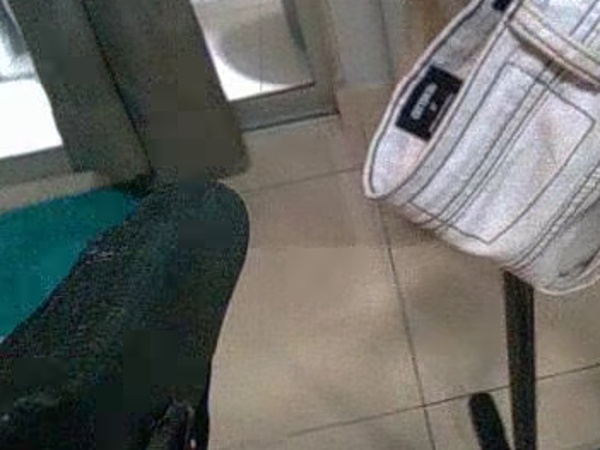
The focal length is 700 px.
the surface at <146, 442>-the surface at <477, 223> closer to camera - The surface at <146, 442>.
the surface at <506, 266> vs the surface at <356, 385> nearer - The surface at <506, 266>.
farther-by the surface at <426, 401> vs the surface at <164, 225> - 0.857 m.
